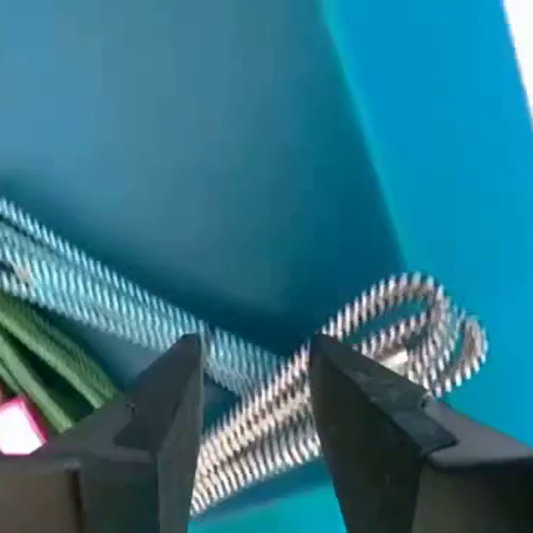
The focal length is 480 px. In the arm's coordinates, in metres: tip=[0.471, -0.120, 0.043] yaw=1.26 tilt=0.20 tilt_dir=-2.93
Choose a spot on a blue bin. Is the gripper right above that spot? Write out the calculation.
Blue bin: at (273, 147)
Where the gripper would land: (262, 304)
Error right in the picture: about 0.002 m
Error up in the picture: about 0.047 m
Picture right, in the arm's axes = (cos(yaw), sin(yaw)) = (cos(1.26), sin(1.26)) = (0.306, 0.952)
Picture up, in the arm's axes = (-sin(yaw), cos(yaw)) = (-0.952, 0.306)
Move = error right * picture right + error up * picture up = 0.002 * (0.306, 0.952) + 0.047 * (-0.952, 0.306) = (-0.044, 0.016) m
Target = tip + move = (0.471, -0.120) + (-0.044, 0.016) = (0.427, -0.104) m
Length of the move = sqrt((-0.044)^2 + 0.016^2) = 0.047 m
Lined up (within 0.02 m)? 0.047 >= 0.02, so no
